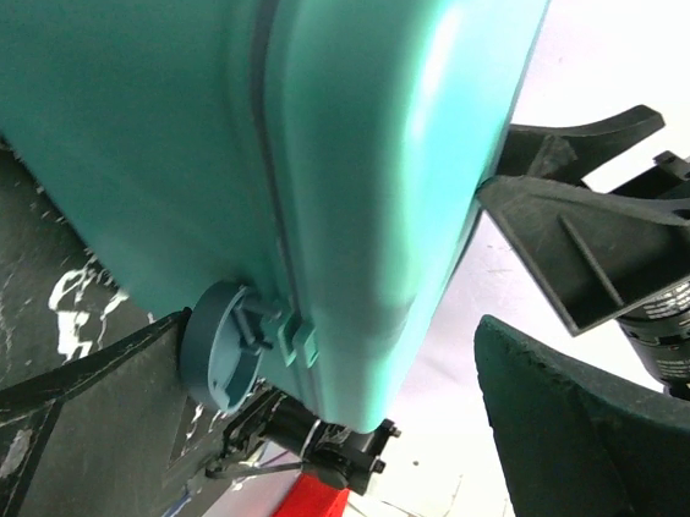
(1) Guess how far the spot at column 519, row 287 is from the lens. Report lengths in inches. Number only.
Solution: 28.3
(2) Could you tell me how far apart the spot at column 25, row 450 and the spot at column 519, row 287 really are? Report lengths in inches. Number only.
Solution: 28.4
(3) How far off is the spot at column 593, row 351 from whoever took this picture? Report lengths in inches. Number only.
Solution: 28.2
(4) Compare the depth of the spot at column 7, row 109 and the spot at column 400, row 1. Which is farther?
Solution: spot at column 7, row 109
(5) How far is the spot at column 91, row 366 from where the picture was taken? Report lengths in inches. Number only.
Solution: 3.8
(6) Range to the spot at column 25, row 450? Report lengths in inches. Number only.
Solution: 2.7
